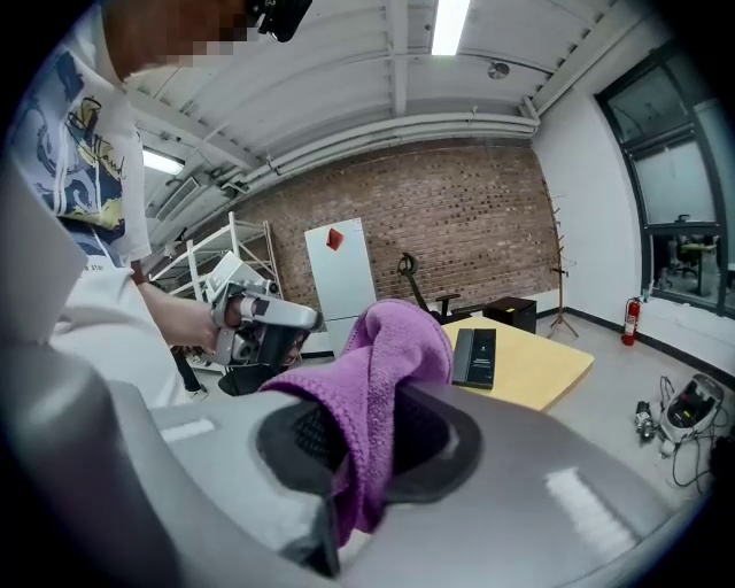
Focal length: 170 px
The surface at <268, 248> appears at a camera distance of seven feet.
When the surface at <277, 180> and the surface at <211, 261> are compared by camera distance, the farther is the surface at <211, 261>.
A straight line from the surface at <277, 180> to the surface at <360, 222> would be five feet long.
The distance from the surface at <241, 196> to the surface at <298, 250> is four feet.
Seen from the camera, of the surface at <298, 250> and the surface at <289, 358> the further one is the surface at <298, 250>.
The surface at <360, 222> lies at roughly four feet from the camera.
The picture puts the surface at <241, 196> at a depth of six feet.
